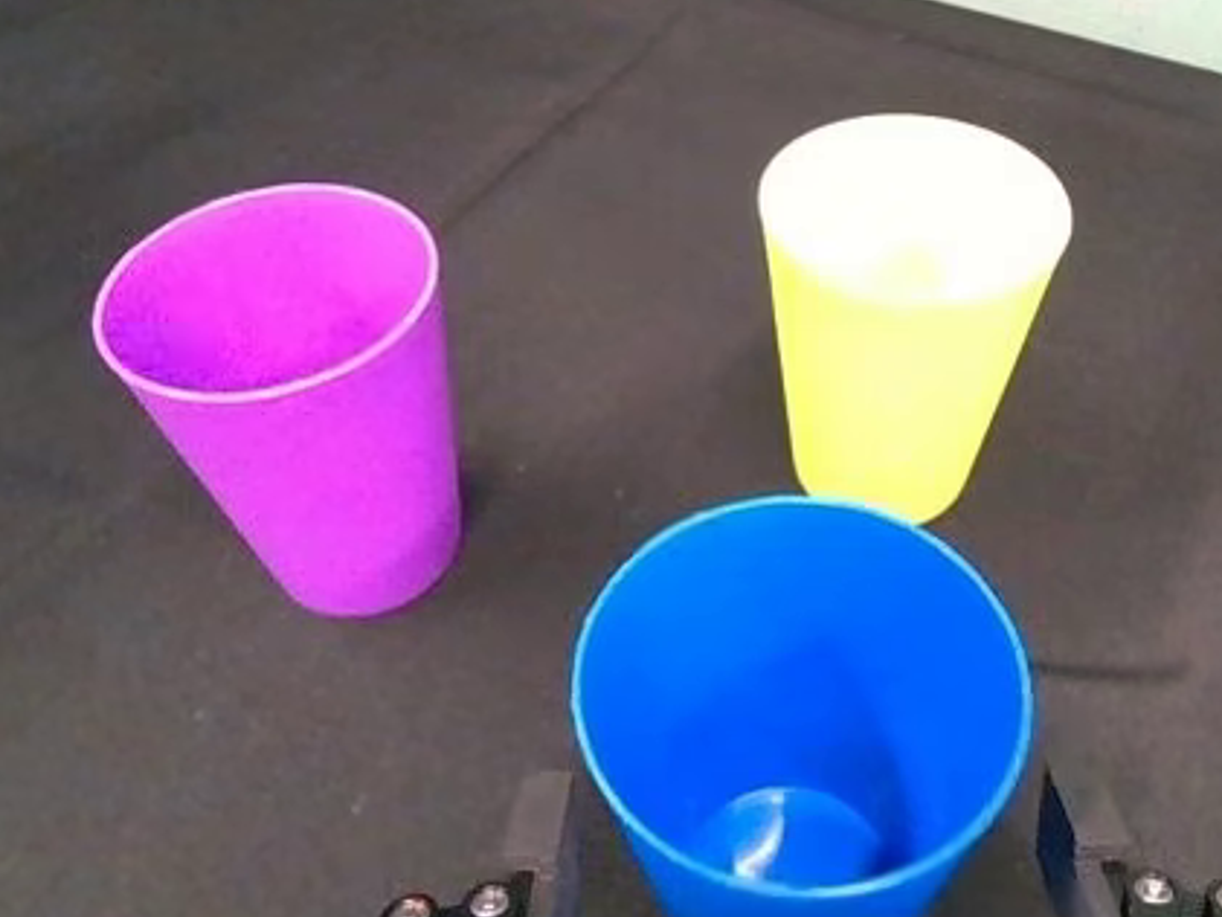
From the viewpoint of this photo, the blue cup near (805, 692) is 21.1 cm away.
The true width of the purple cup near (271, 326) is 5.8 cm.
In this image, the depth of the purple cup near (271, 326) is roughly 25.5 cm.
The width of the yellow-green cup near (915, 227) is 5.7 cm.
The purple cup near (271, 326) and the blue cup near (805, 692) sit about 14.4 cm from each other.
Seen from the camera, the yellow-green cup near (915, 227) lies at a depth of 27.0 cm.
The object referred to as the purple cup near (271, 326) is roughly 9.0 cm long.
